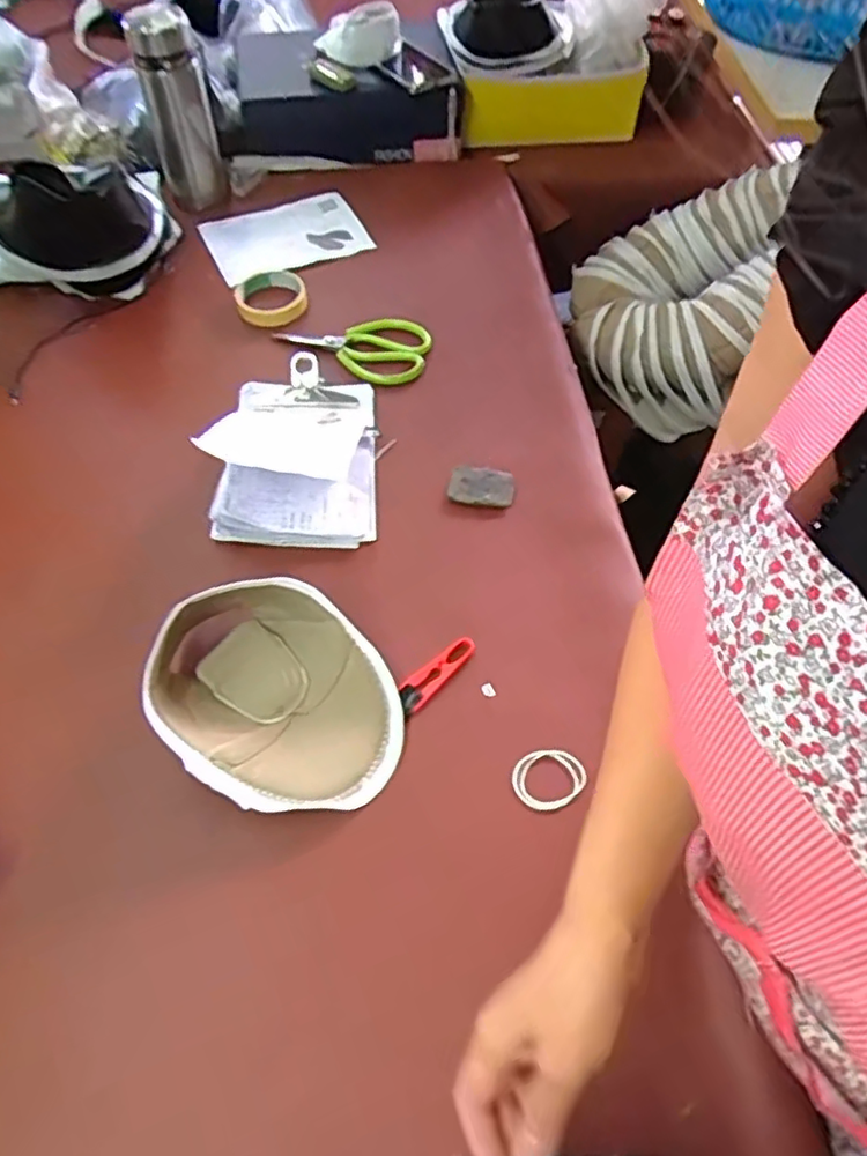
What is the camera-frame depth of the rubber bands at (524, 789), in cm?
61.7
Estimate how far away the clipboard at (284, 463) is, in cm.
77.4
